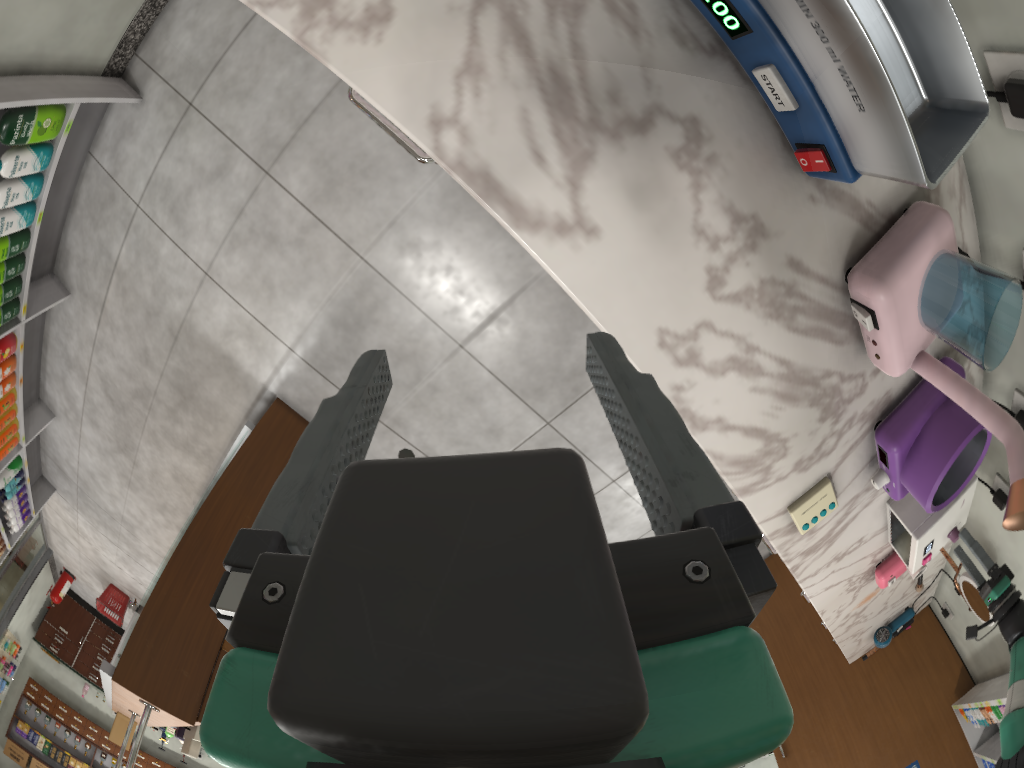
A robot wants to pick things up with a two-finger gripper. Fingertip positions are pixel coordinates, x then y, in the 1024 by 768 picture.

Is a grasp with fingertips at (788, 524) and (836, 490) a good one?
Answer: Yes

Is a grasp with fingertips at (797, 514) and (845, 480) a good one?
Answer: No

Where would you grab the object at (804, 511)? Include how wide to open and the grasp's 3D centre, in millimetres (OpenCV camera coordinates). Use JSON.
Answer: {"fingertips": [[786, 524], [836, 485]], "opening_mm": 90, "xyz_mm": [409, 165, 447]}

